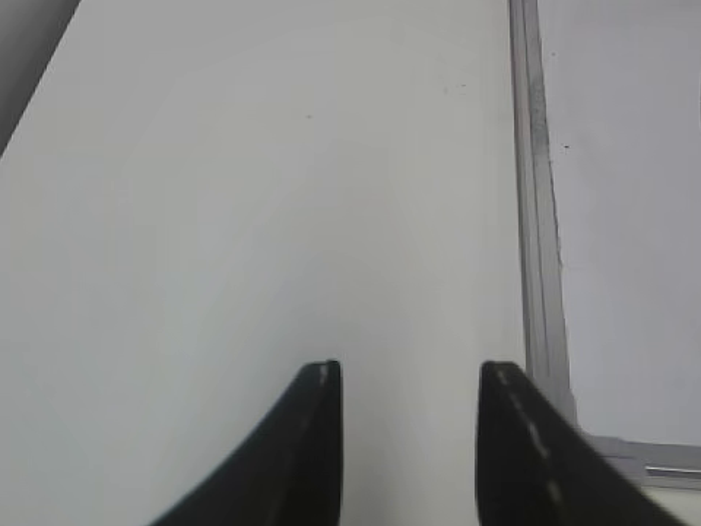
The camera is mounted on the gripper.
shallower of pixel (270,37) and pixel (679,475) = pixel (679,475)
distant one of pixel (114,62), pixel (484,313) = pixel (114,62)
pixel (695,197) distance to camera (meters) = 0.43
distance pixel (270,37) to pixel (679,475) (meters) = 0.40
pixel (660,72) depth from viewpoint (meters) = 0.49
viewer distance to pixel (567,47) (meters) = 0.51
